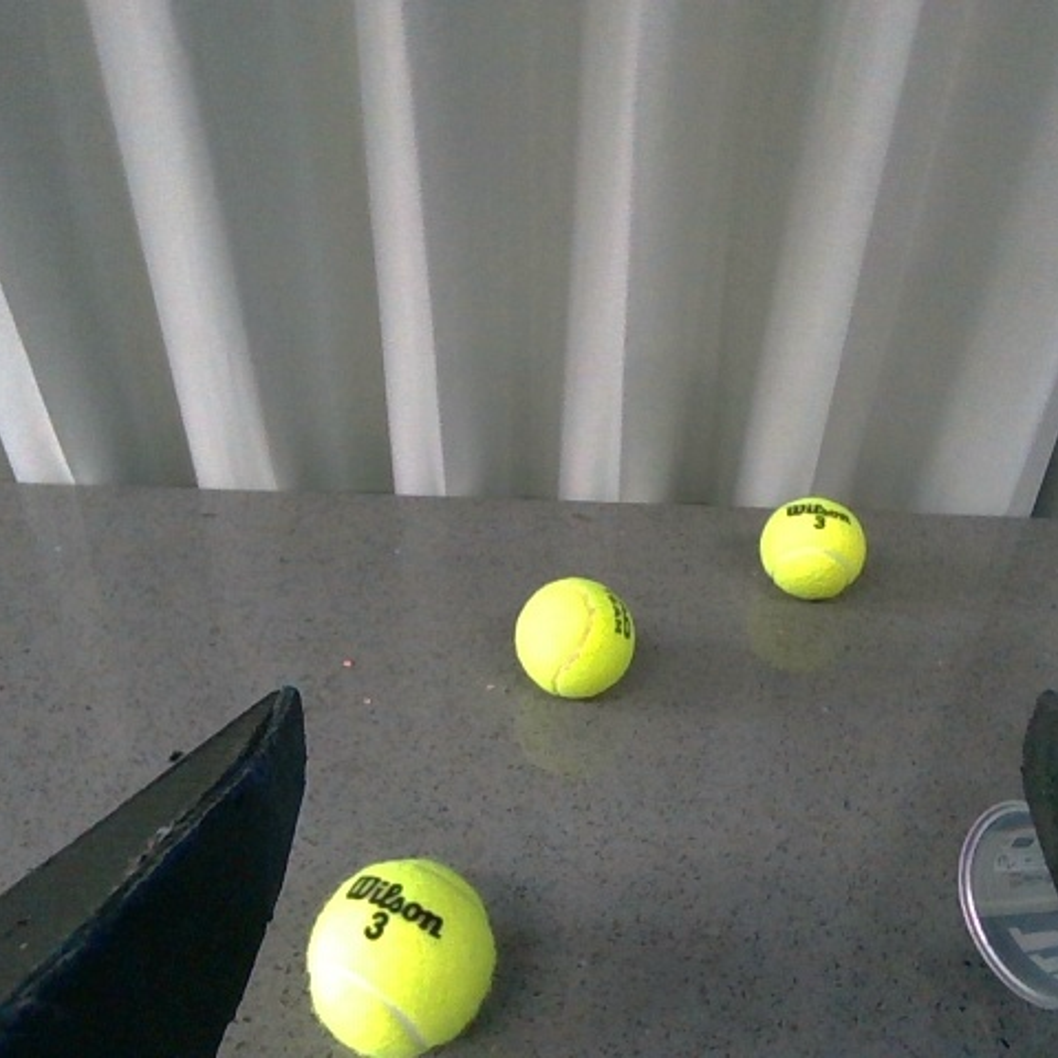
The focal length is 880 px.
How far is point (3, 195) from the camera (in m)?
0.57
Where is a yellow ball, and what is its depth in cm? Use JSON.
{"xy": [404, 942], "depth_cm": 30.4}
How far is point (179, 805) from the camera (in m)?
0.08
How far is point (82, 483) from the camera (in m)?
0.69
